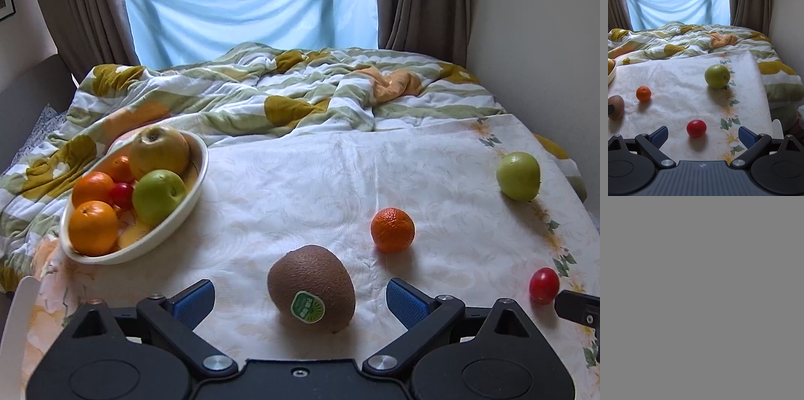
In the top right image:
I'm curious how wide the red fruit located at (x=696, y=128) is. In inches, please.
1.3

